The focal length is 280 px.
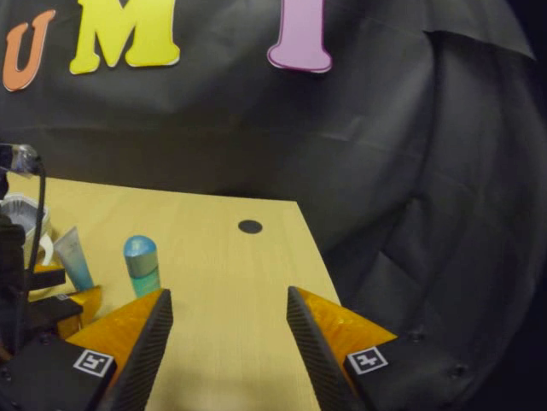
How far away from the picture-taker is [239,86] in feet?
2.095

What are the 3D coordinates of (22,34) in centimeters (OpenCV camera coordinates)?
(-74.8, -62.7, 43.7)

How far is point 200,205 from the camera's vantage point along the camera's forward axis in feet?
2.399

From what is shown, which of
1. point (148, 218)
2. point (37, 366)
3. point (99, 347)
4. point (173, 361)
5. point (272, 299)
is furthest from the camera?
point (148, 218)

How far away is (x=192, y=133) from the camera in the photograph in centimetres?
69.5

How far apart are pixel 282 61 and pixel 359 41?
25.4 cm

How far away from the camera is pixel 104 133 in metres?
0.662

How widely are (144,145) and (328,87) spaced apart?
532 mm

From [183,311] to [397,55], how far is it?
917 mm

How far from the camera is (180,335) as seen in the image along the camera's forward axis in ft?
1.151

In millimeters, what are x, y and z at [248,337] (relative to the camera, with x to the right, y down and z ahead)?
(-29, 224, 376)

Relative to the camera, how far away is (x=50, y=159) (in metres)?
0.681

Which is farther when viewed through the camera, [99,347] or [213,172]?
[213,172]

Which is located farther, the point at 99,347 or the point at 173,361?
the point at 173,361

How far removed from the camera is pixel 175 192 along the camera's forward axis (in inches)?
30.48

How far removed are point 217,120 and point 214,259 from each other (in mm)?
399

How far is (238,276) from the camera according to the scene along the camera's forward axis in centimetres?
50.4

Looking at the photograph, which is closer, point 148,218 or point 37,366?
point 37,366

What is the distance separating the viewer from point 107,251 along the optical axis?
47.8cm

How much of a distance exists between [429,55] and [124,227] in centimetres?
106.7

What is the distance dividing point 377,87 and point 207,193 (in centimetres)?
61.9

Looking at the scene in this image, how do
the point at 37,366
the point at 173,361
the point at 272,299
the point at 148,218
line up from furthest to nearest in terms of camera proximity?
the point at 148,218, the point at 272,299, the point at 173,361, the point at 37,366

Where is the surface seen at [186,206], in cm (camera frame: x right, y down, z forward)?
(-22.7, 0.2, 71.2)
